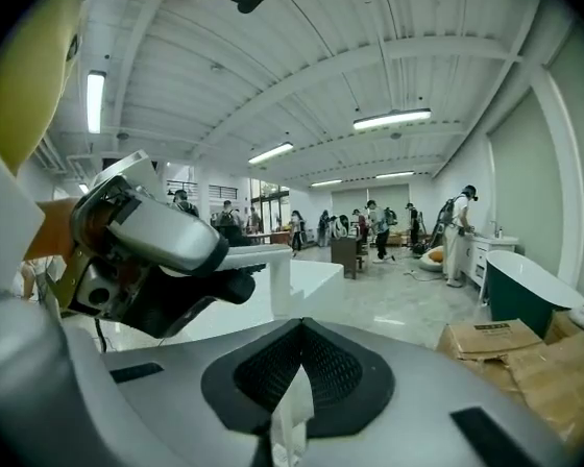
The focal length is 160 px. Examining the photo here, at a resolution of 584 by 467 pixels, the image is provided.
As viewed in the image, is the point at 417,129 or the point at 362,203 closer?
the point at 417,129

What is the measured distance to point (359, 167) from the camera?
170.72 inches

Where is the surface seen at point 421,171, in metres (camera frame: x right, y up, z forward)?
(3.821, 1.908, 3.706)

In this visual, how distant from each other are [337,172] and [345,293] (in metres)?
3.84

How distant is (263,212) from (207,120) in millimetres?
3118

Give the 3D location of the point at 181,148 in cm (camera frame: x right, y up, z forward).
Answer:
(-245.1, 190.6, 292.7)

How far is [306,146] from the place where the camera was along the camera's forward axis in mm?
3453

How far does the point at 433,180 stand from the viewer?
3.69 m

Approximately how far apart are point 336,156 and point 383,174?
156.7 cm

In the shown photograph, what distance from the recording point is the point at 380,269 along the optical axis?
2.90 m

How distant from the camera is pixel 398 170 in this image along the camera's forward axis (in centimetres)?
388.8

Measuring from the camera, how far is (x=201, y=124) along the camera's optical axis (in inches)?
90.13

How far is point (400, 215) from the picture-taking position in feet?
14.00

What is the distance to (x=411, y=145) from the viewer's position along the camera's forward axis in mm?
2883

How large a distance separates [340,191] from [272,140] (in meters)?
2.60

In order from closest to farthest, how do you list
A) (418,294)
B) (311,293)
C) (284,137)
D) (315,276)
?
1. (311,293)
2. (315,276)
3. (418,294)
4. (284,137)

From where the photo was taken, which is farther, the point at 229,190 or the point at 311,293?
the point at 229,190

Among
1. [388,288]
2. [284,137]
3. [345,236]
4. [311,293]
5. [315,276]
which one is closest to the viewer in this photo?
[311,293]

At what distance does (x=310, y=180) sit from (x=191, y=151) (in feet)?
11.34

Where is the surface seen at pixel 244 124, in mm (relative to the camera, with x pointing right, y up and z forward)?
(-858, 1949, 2485)

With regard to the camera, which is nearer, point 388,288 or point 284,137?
point 388,288

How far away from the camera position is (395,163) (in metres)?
3.79

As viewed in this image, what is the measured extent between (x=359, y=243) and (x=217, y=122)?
3286 millimetres
